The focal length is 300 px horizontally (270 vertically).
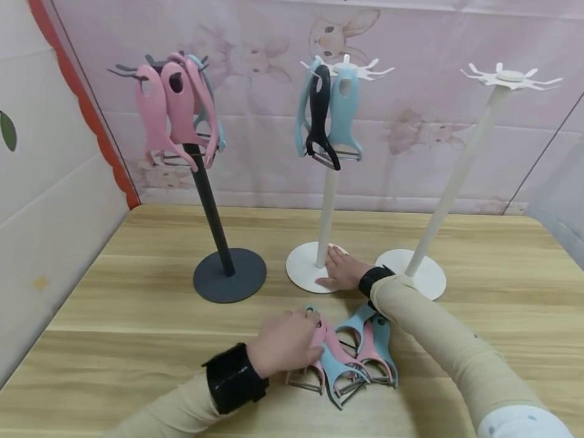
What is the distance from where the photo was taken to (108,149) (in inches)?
25.11

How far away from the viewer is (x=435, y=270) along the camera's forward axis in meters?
0.57

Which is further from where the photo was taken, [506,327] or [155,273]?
[155,273]

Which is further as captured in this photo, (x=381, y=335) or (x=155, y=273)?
(x=155, y=273)

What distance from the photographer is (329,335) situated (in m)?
0.47

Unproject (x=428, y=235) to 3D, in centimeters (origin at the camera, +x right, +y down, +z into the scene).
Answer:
(23.4, 3.2, 49.8)

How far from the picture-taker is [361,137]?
0.63 metres

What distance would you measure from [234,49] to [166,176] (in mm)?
344

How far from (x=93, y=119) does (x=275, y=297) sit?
0.51m

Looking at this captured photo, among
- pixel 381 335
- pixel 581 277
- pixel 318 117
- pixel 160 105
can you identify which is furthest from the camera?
pixel 581 277

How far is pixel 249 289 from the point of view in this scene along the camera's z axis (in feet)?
1.83

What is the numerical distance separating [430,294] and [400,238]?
6.54 inches

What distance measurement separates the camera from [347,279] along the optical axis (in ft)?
1.67

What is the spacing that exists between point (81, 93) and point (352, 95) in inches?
20.46

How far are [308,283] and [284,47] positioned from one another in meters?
0.46

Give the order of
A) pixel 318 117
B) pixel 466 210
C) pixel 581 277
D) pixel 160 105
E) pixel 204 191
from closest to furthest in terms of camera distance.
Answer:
pixel 160 105, pixel 318 117, pixel 204 191, pixel 581 277, pixel 466 210

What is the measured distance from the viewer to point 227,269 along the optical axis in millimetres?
572

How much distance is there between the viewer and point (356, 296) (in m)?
0.55

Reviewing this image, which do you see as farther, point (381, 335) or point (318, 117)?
point (381, 335)

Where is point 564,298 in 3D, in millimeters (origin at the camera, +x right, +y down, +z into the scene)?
(510, 164, 533)

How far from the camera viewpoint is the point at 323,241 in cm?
54.0

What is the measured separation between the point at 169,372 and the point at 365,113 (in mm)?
609

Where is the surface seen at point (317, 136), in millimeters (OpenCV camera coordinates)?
(31, -108, 351)
